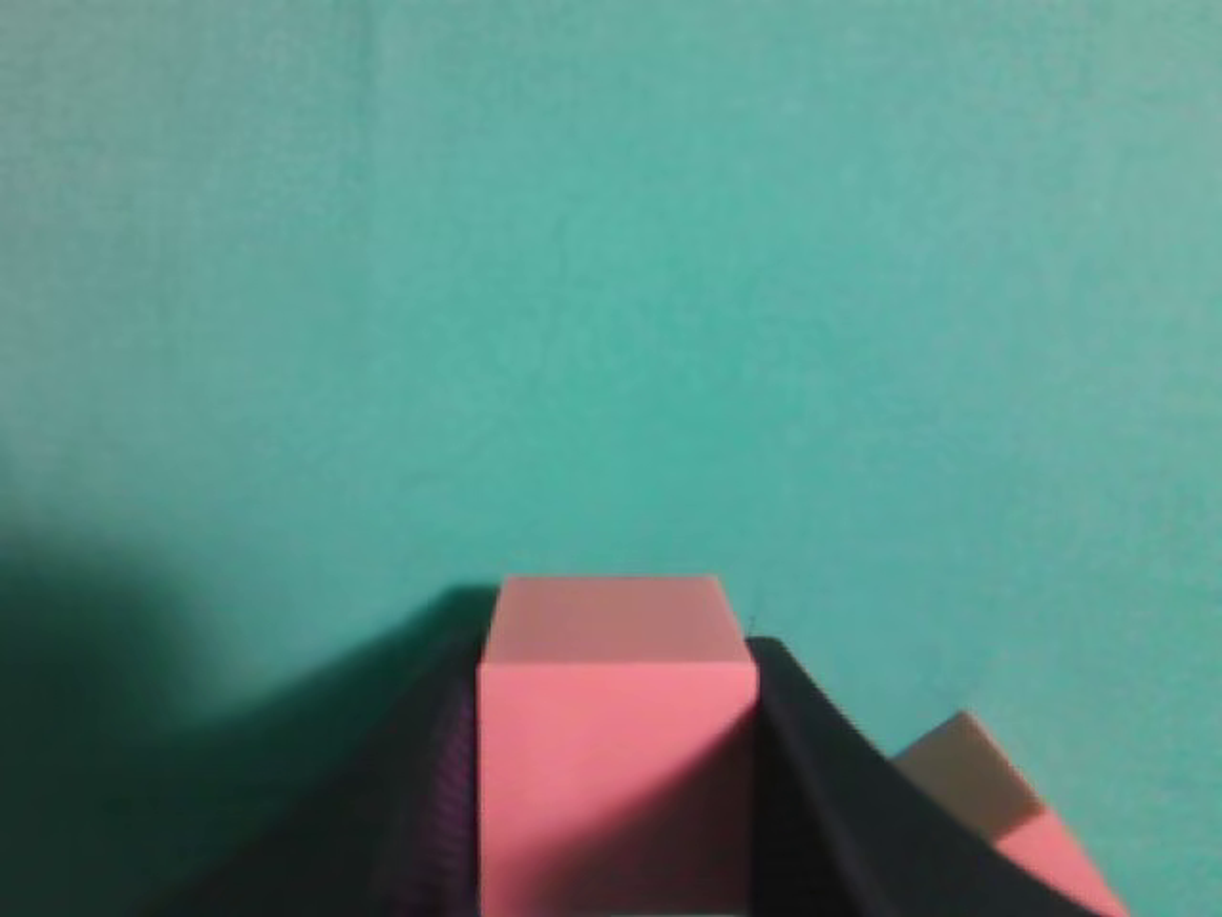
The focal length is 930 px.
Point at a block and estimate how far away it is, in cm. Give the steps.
Position in the image: (617, 682)
Endpoints: (480, 746), (749, 746)
Apparent size = 749 − 480 = 269 px
True size ≈ 2.9 cm
Distance from the camera = focal length × true size ÷ apparent size = 930 × 2.9 ÷ 269 = 10.0 cm
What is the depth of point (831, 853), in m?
0.077
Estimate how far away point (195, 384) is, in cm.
14.3
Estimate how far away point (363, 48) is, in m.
0.135
